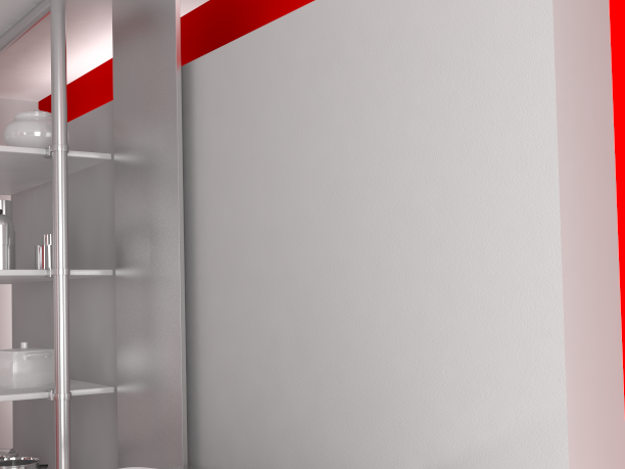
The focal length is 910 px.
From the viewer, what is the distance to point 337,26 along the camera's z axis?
270cm

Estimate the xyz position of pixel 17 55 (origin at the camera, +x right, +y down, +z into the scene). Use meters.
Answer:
(-1.55, -0.94, 4.75)

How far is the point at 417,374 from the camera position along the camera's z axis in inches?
93.8

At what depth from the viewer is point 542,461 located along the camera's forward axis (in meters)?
2.04

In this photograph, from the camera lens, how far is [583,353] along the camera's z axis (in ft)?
6.67

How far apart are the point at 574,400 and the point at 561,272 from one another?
0.93ft

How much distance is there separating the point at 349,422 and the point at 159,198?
4.34 ft

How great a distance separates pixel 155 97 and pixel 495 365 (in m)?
1.94

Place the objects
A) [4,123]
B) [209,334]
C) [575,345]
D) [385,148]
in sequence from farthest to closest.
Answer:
[4,123], [209,334], [385,148], [575,345]

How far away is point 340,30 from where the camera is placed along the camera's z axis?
2692mm

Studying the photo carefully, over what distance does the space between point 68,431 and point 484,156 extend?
2.24m

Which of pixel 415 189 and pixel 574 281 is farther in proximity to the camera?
pixel 415 189

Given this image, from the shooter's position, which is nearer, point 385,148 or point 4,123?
point 385,148

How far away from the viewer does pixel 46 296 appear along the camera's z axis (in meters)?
4.76

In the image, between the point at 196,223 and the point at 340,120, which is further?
the point at 196,223

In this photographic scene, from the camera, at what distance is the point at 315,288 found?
2766mm

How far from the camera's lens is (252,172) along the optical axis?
3.08 meters

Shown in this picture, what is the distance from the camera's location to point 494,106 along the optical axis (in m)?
2.18

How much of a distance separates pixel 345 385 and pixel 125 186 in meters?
1.58

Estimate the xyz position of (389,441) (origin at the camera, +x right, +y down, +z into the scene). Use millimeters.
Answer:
(210, 566, 2466)

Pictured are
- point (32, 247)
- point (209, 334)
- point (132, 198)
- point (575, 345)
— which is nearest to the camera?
point (575, 345)

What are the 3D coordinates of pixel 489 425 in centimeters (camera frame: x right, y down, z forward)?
(42, 46, 217)

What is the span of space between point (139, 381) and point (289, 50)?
1516 mm
